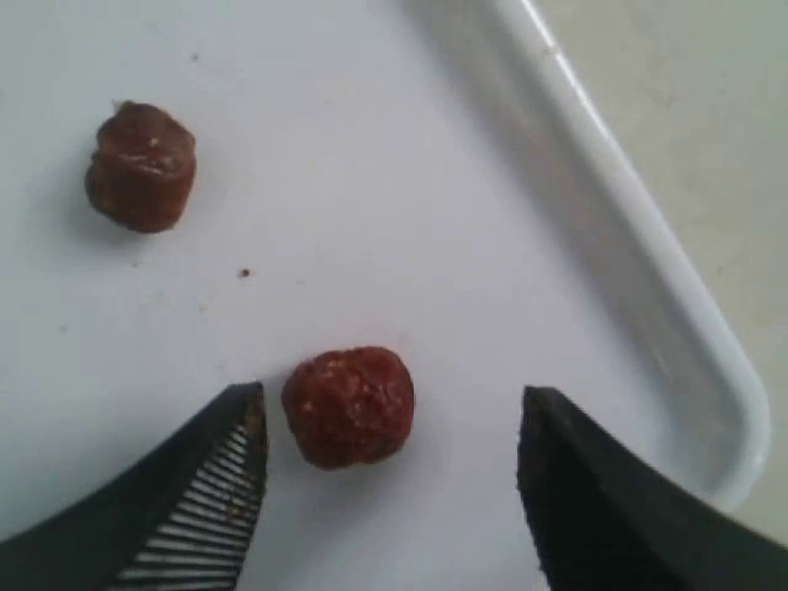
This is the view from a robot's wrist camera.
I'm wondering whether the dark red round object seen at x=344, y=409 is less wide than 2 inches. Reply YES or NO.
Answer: YES.
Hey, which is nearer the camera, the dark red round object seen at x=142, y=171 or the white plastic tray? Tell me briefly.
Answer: Going with the dark red round object.
